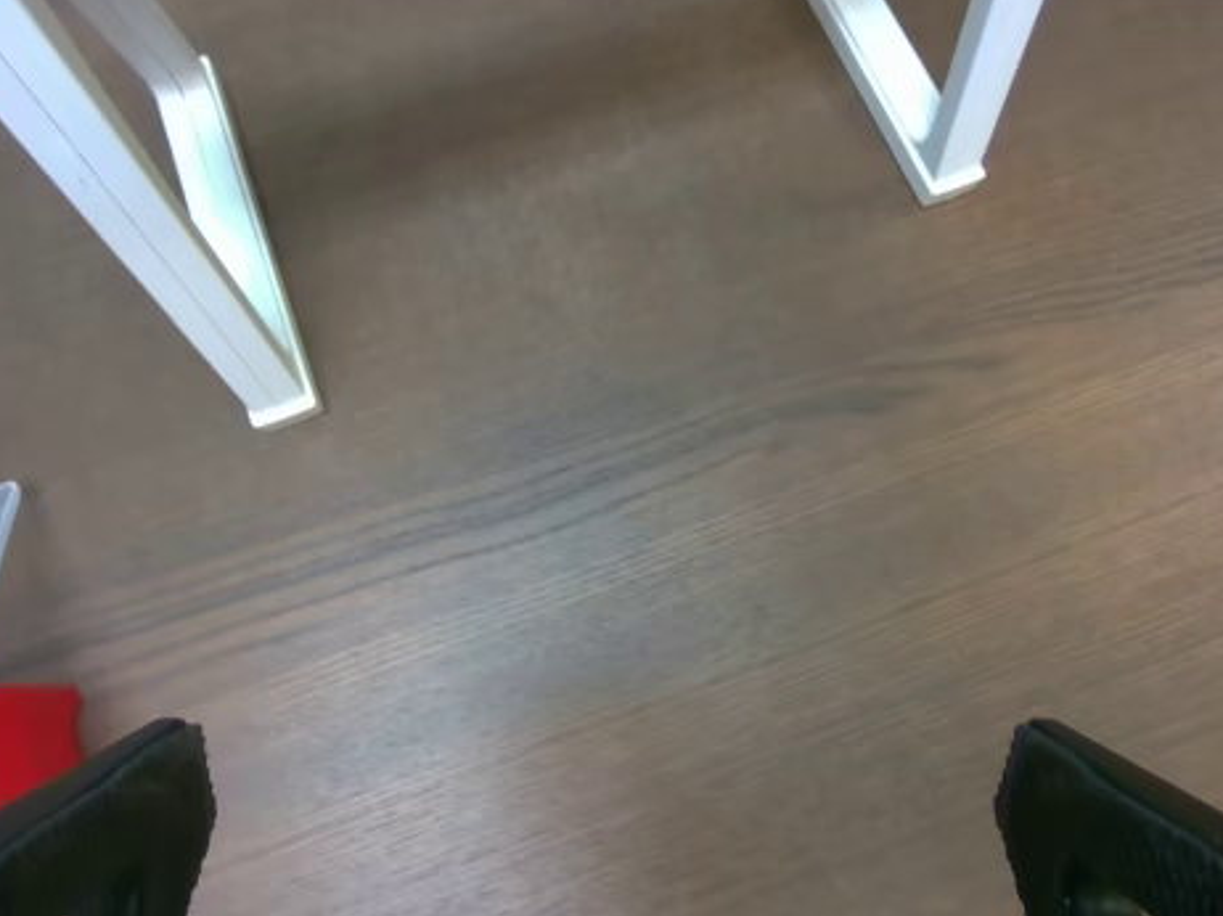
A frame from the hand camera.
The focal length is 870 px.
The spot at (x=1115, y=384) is 0.000 m above the tabletop.
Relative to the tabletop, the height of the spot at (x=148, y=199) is 0.113 m.
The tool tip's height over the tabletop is 0.219 m.
